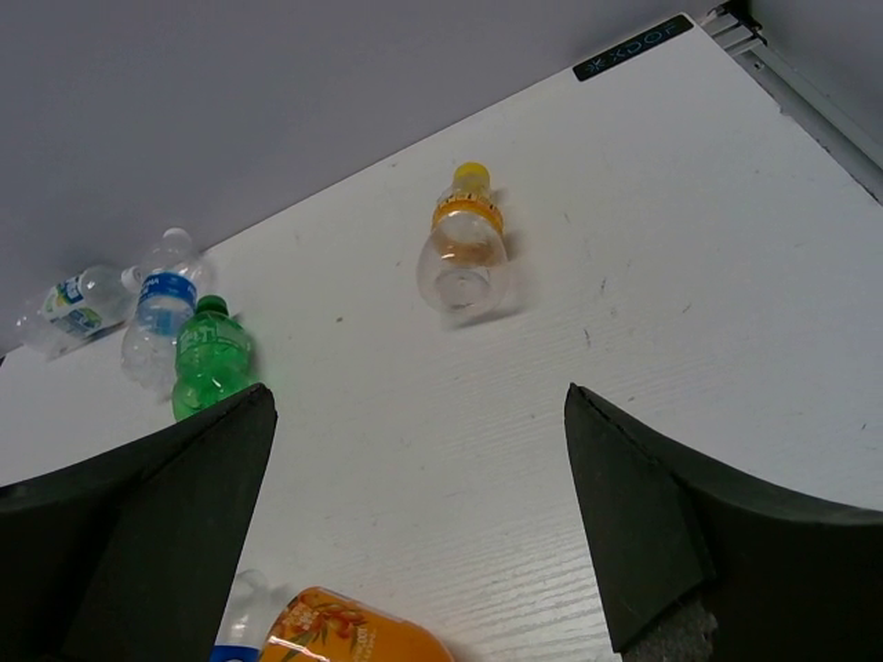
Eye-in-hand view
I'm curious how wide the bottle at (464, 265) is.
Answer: Around 5.5 centimeters, I'd say.
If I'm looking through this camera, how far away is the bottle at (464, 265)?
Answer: Looks like 38.3 centimeters.
